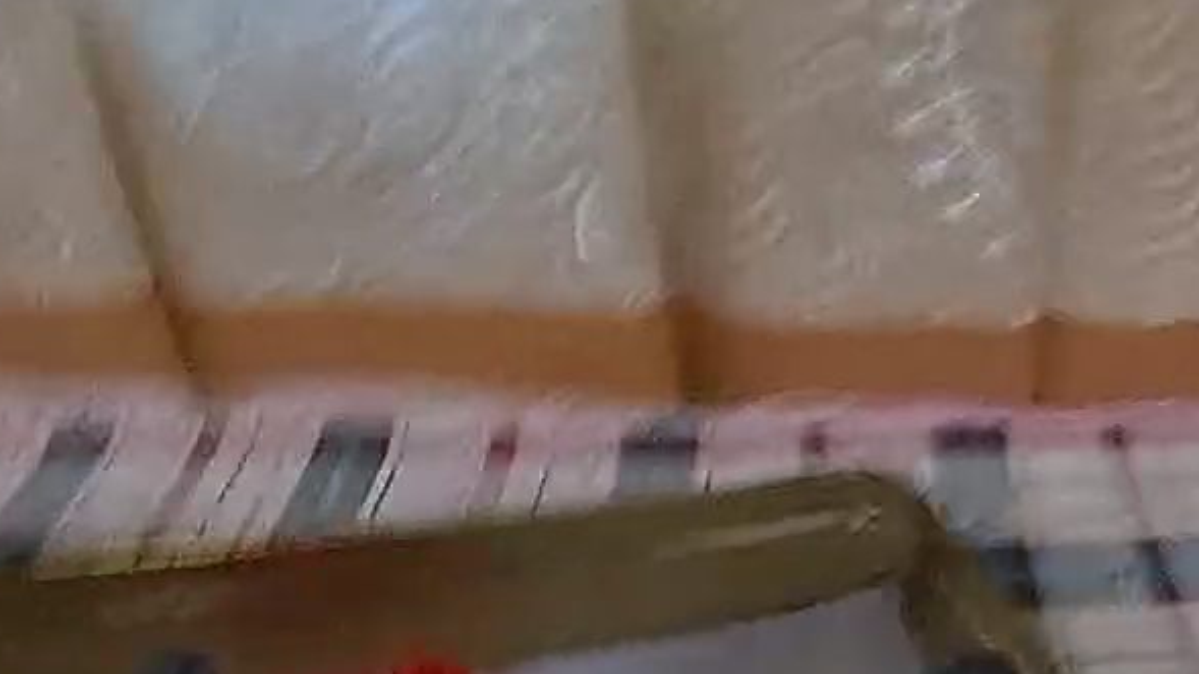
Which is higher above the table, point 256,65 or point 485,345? point 256,65
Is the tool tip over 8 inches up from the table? no
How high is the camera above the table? 7.6 inches
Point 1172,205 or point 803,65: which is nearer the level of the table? point 1172,205
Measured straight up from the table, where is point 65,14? 4.8 inches
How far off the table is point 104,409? 0.0 inches
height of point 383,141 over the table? 3.2 inches
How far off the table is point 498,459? 0.0 inches
